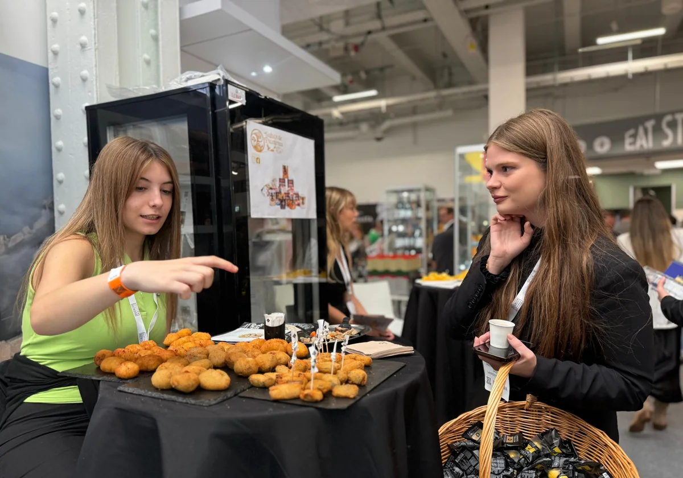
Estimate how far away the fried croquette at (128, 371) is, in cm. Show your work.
Endpoints: (114, 370), (139, 370)
True span ≈ 6.6 cm
Span in the image = 139 - 114 = 25 px
Focal length ≈ 450 px
Depth = focal length * true span / span in the image = 450 * 6.6 / 25 = 118.8 cm
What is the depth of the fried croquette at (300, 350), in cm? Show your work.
Endpoints: (286, 350), (308, 350)
True span ≈ 7.0 cm
Span in the image = 308 - 286 = 22 px
Depth = focal length * true span / span in the image = 450 * 7.0 / 22 = 143.2 cm
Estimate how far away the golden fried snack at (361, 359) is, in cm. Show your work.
Endpoints: (344, 357), (372, 361)
True span ≈ 8.0 cm
Span in the image = sqrt((372 - 344)^2 + (361 - 357)^2) = 28 px
Depth = focal length * true span / span in the image = 450 * 8.0 / 28 = 128.6 cm
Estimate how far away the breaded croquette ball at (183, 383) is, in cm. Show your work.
Endpoints: (170, 382), (199, 382)
True span ≈ 6.8 cm
Span in the image = 199 - 170 = 29 px
Depth = focal length * true span / span in the image = 450 * 6.8 / 29 = 105.5 cm
